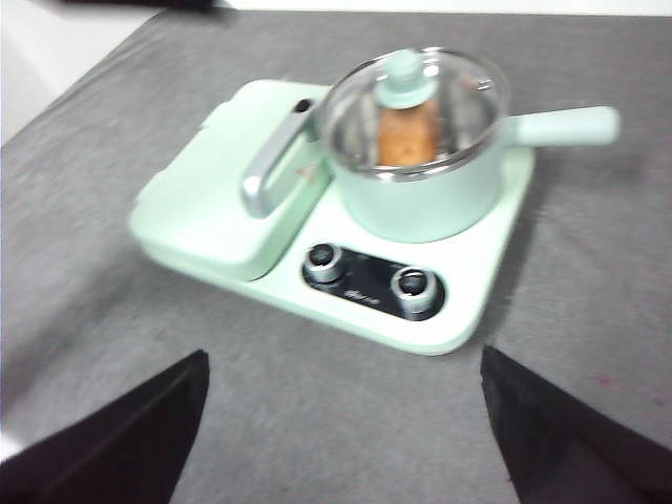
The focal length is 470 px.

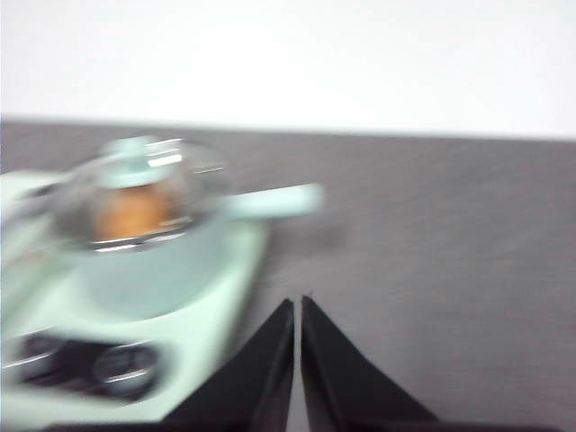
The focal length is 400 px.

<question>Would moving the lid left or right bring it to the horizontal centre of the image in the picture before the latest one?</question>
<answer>left</answer>
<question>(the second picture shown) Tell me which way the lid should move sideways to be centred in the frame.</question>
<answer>right</answer>
